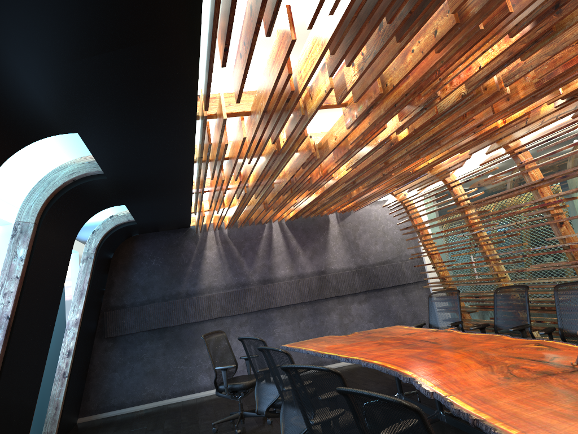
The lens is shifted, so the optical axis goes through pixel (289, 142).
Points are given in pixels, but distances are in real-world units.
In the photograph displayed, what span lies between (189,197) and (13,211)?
3.22 metres

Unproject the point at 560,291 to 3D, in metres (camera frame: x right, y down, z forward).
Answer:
(3.00, 1.64, 5.46)

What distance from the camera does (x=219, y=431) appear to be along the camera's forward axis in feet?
21.4

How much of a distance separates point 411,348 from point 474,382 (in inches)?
75.2

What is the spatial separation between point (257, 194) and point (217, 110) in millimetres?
3059

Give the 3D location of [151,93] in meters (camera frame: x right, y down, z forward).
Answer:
(-0.90, -0.32, 3.23)

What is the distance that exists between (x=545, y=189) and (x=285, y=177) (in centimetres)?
313

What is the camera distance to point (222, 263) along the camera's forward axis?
974 centimetres

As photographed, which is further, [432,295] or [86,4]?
[432,295]

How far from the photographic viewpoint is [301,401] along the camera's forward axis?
127 inches

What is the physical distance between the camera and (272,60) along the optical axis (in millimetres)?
3058

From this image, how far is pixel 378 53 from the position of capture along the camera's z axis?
290cm

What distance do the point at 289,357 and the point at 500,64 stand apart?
277 cm

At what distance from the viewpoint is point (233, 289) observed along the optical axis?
9632mm

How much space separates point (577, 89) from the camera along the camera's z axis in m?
4.34

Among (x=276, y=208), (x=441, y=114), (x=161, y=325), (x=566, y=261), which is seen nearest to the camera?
(x=441, y=114)

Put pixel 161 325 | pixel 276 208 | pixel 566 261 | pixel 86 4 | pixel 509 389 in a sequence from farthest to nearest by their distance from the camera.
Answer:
1. pixel 161 325
2. pixel 276 208
3. pixel 566 261
4. pixel 509 389
5. pixel 86 4

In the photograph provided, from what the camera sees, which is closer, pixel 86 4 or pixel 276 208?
pixel 86 4

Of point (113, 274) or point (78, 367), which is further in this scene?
point (113, 274)

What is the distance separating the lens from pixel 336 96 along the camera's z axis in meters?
3.66

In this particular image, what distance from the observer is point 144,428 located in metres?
7.34

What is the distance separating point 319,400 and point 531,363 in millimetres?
1901

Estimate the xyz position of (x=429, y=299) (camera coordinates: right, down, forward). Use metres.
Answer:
(2.16, 2.40, 7.59)
